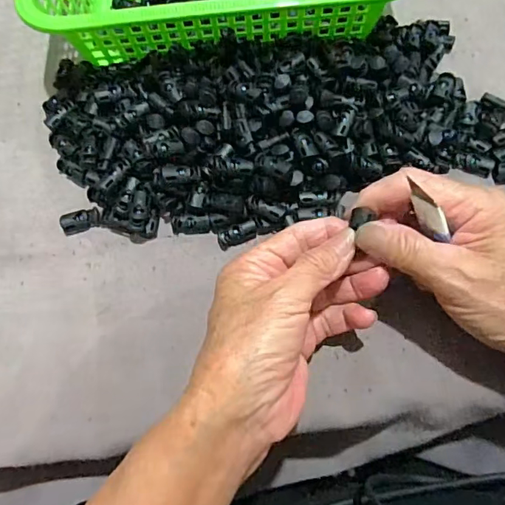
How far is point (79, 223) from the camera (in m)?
0.347
